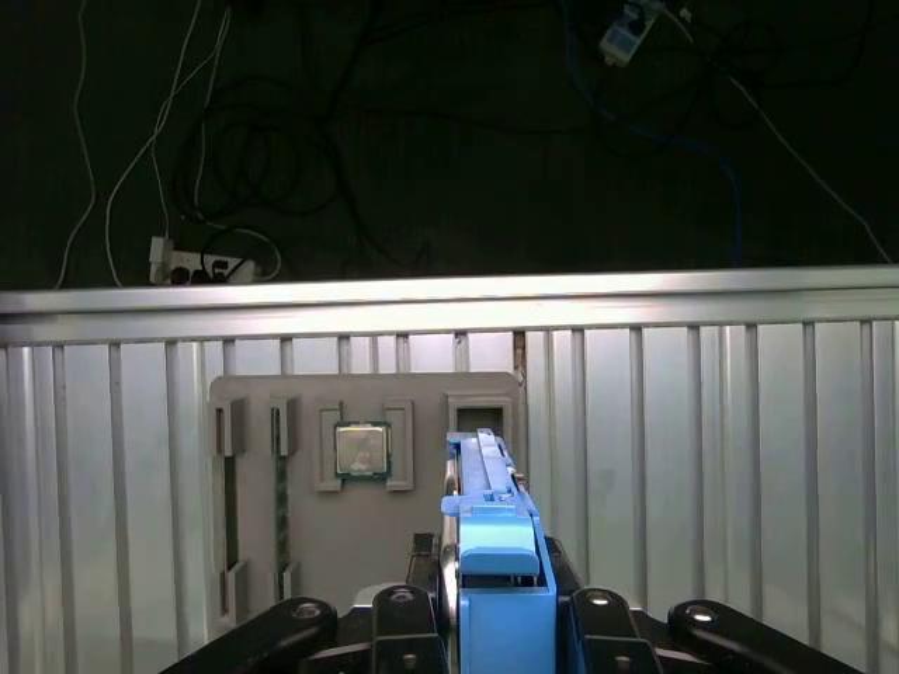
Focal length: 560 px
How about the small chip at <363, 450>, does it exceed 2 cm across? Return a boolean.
True

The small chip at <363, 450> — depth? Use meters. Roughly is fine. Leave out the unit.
0.36

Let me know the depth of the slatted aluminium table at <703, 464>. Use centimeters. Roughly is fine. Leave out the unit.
38

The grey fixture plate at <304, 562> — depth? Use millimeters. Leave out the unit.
369

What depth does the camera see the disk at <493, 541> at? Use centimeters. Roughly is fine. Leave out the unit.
12

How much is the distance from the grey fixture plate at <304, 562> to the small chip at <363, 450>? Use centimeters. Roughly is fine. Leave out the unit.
9

